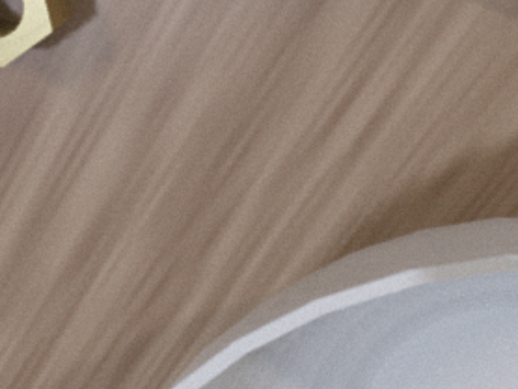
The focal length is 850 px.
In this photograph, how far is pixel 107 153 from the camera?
218mm

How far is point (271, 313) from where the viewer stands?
15.3 cm

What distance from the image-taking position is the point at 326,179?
0.694 feet

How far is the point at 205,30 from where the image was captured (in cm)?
19.9

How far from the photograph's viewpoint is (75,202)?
0.741 ft

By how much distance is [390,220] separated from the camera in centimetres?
21.4

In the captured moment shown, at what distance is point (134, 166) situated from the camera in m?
0.219

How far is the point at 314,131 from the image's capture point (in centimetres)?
20.6

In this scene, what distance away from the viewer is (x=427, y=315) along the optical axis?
0.719 ft
